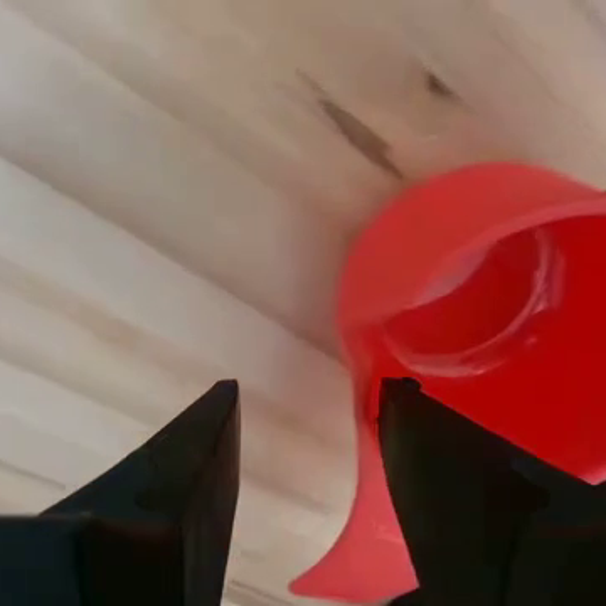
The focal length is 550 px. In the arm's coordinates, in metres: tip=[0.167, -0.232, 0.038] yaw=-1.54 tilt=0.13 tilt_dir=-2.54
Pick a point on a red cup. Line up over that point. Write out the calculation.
Red cup: at (534, 288)
Going straight down, the gripper lands at: (289, 295)
Gap right in the picture ≈ 0.069 m
Gap up in the picture ≈ 0.002 m
Picture right, in the arm's axes = (cos(yaw), sin(yaw)) = (cos(-1.54), sin(-1.54)) = (0.031, -1.000)
Picture up, in the arm's axes = (-sin(yaw), cos(yaw)) = (1.000, 0.031)
Move = gap right × picture right + gap up × picture up = 0.069 × (0.031, -1.000) + 0.002 × (1.000, 0.031) = (0.004, -0.069) m
Goal = tip + move = (0.167, -0.232) + (0.004, -0.069) = (0.171, -0.301) m
Length of the move = √(0.004² + (-0.069)²) = 0.069 m
Lined up already (within 0.02 m)? 0.069 ≥ 0.02, so no
